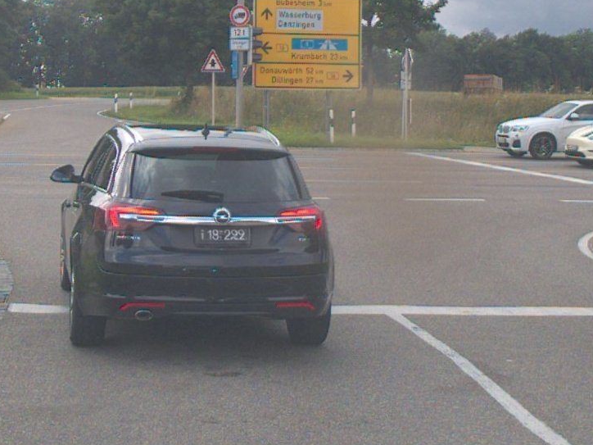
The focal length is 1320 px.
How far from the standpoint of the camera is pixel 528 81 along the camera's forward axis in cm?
5685

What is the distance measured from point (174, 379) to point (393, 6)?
49.3 metres

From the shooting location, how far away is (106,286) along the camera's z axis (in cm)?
826

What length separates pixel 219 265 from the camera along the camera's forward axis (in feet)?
27.0

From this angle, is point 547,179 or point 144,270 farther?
point 547,179

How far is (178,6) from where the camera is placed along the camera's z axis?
66.8 m

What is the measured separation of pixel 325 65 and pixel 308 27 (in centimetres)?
126

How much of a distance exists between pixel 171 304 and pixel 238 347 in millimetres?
862

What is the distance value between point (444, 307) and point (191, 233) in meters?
3.56

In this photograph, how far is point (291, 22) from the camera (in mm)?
40176

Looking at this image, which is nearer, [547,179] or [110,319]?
[110,319]

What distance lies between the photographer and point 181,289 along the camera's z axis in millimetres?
8316

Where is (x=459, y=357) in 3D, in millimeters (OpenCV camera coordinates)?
(1084, 856, 8978)

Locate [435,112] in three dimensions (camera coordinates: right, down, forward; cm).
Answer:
(592, -448, 5653)

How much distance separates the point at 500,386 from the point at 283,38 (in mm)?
32821

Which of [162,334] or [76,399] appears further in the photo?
[162,334]

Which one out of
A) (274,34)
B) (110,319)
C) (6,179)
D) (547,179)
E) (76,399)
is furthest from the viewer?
(274,34)

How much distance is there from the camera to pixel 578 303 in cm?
1175

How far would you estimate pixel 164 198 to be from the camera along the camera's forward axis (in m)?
8.36

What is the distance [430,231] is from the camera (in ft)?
60.3

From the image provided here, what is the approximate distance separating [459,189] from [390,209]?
14.4 feet

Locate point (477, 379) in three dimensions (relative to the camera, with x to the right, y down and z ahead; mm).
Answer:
(1102, 901, 8187)

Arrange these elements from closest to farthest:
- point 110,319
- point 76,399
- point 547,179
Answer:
point 76,399
point 110,319
point 547,179
